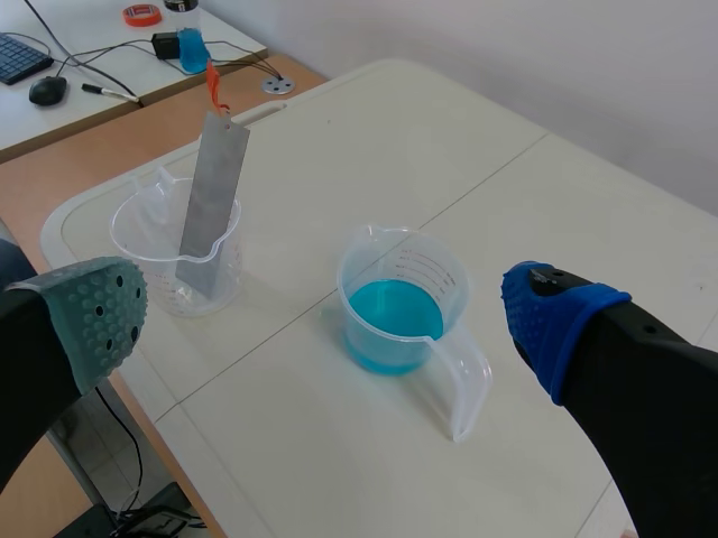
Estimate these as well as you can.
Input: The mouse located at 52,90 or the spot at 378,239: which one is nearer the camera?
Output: Should be the spot at 378,239.
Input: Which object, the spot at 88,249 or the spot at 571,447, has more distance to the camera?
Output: The spot at 88,249 is deeper.
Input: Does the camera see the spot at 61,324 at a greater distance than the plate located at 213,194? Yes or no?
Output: No.
